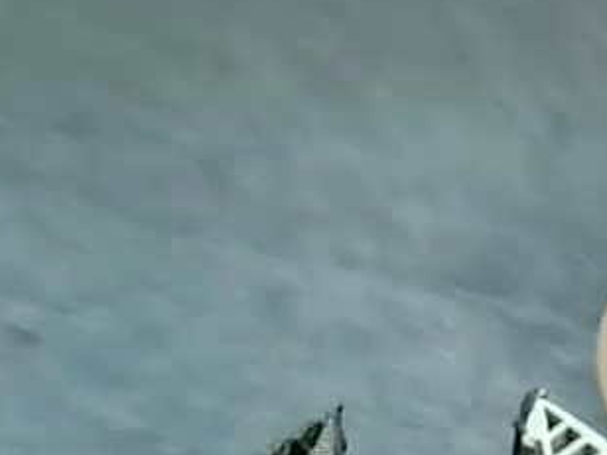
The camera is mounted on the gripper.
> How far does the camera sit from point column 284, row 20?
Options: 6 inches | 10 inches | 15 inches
15 inches
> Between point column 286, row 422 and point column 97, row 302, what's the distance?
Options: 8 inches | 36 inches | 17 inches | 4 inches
4 inches
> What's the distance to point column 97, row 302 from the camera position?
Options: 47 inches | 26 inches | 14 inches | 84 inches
14 inches
